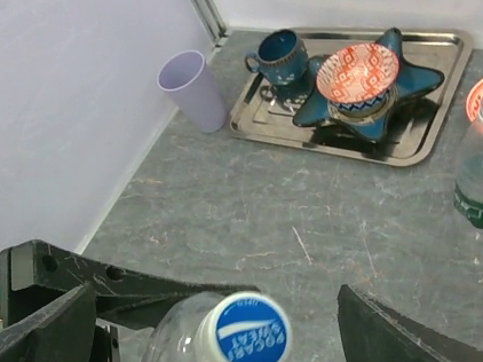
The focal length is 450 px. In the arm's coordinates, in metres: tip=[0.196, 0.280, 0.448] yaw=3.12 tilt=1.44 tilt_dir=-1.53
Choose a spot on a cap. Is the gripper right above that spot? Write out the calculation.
Cap: at (243, 336)
Spot straight below the gripper: (224, 302)
Offset right in the image ≈ 0.005 m
Offset up in the image ≈ -0.011 m
Image right, in the arm's axes = (cos(yaw), sin(yaw)) = (cos(3.12), sin(3.12)) = (-1.000, 0.022)
Image up, in the arm's axes = (-sin(yaw), cos(yaw)) = (-0.022, -1.000)
Move = offset right × image right + offset up × image up = 0.005 × (-1.000, 0.022) + (-0.011) × (-0.022, -1.000) = (-0.005, 0.011) m
New position = tip + move = (0.196, 0.280) + (-0.005, 0.011) = (0.191, 0.291) m
Distance to move = √((-0.005)² + 0.011²) = 0.012 m
Lined up (within 0.02 m)? 0.012 < 0.02, so yes
